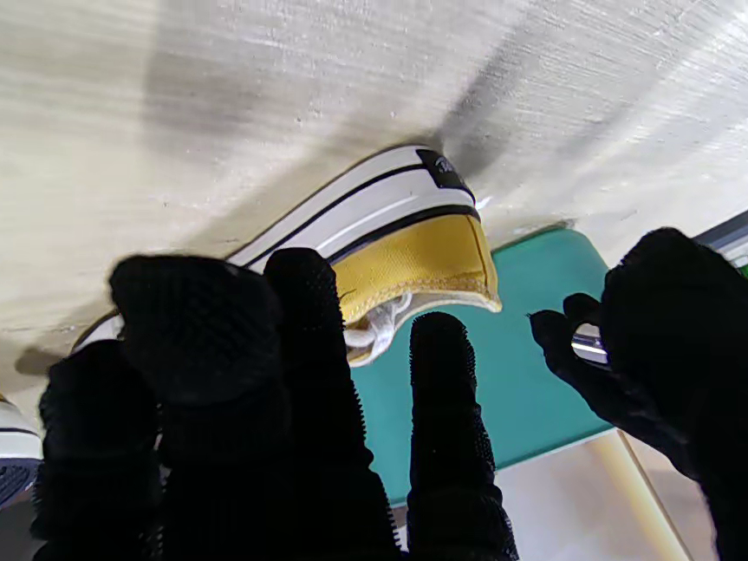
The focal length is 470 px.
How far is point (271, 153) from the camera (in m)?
0.16
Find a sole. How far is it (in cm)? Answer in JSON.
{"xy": [403, 187], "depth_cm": 17.6}
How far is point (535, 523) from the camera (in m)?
0.67
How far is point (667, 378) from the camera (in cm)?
6.3
